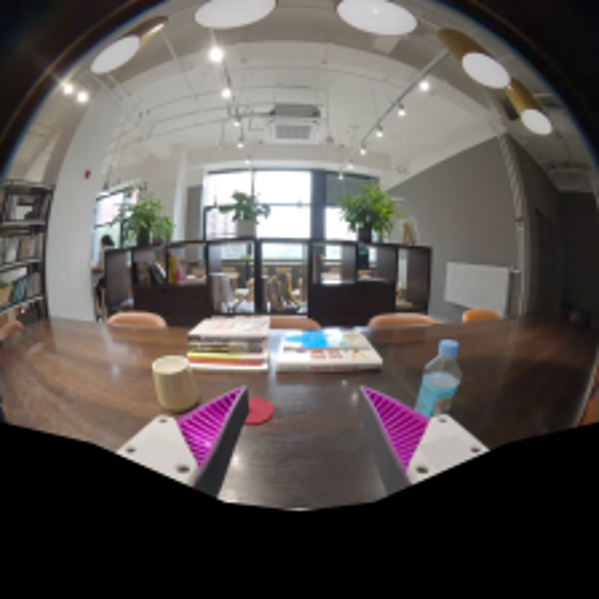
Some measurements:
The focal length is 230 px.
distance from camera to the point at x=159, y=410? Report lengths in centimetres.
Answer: 36.5
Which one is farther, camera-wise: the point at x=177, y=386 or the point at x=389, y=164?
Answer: point at x=389, y=164
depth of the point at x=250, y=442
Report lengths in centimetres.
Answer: 32.2
